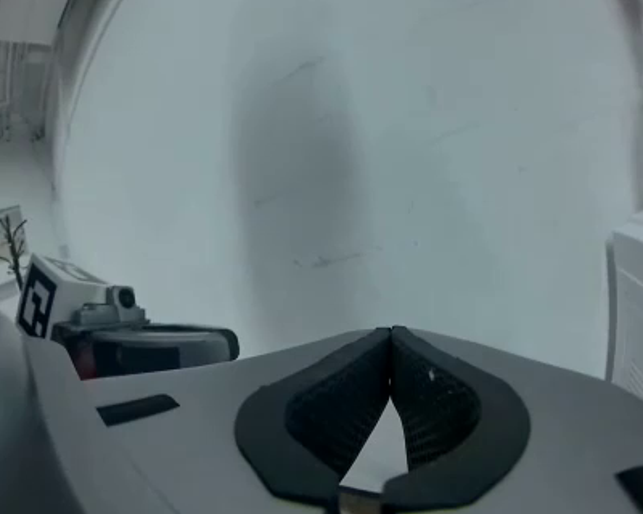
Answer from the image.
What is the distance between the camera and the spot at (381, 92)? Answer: ~24.2 centimeters
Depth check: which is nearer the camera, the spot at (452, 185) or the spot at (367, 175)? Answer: the spot at (452, 185)
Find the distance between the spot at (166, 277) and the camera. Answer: ~66.6 centimeters
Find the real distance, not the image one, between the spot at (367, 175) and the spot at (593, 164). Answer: ~27.5 centimeters
